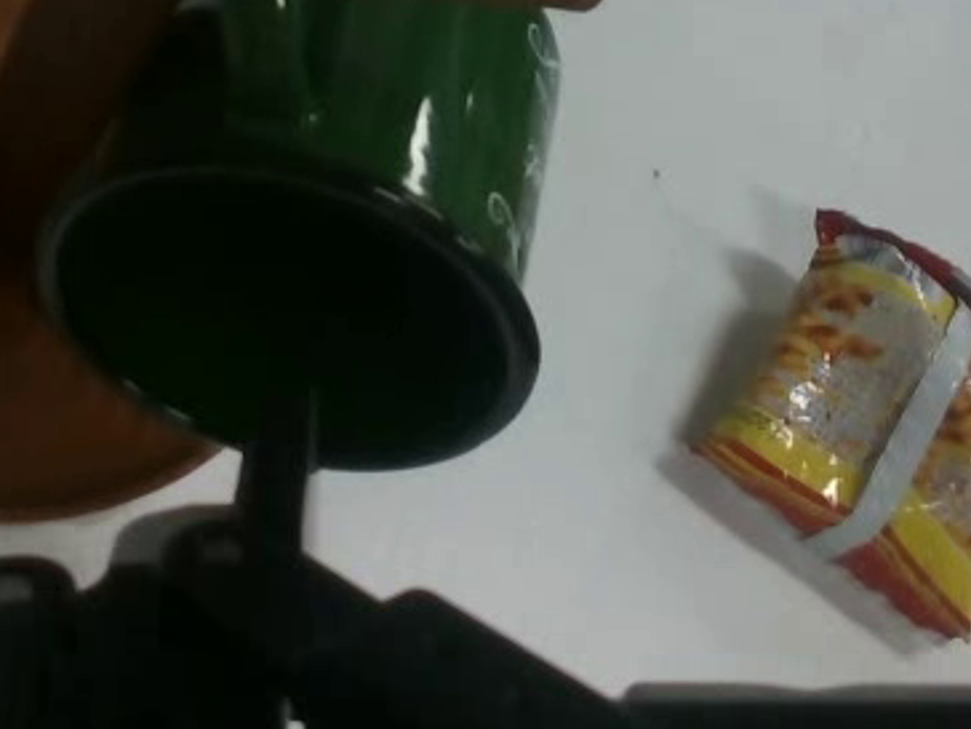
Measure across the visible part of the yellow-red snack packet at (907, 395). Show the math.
True size ≈ 8.4 cm
Edge pixels: (825, 553), (967, 281)
Apparent size = √((967 − 825)² + (553 − 281)²) = 307 px
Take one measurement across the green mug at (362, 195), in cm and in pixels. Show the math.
True size ≈ 7.3 cm
Edge pixels: (150, 69), (519, 288)
Apparent size = √((519 − 150)² + (288 − 69)²) = 429 px
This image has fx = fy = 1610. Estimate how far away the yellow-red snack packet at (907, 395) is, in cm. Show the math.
Distance from the camera = focal length × true size ÷ apparent size = 1610 × 8.4 ÷ 307 = 44.1 cm
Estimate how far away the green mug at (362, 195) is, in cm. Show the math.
Distance from the camera = focal length × true size ÷ apparent size = 1610 × 7.3 ÷ 429 = 27.4 cm
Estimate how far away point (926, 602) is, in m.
0.41
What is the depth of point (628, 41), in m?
0.48
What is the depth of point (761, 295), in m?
0.46
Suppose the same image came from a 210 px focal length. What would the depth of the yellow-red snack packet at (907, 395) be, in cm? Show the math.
Distance from the camera = focal length × true size ÷ apparent size = 210 × 8.4 ÷ 307 = 5.7 cm
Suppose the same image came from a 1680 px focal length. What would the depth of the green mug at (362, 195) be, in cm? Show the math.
Distance from the camera = focal length × true size ÷ apparent size = 1680 × 7.3 ÷ 429 = 28.6 cm
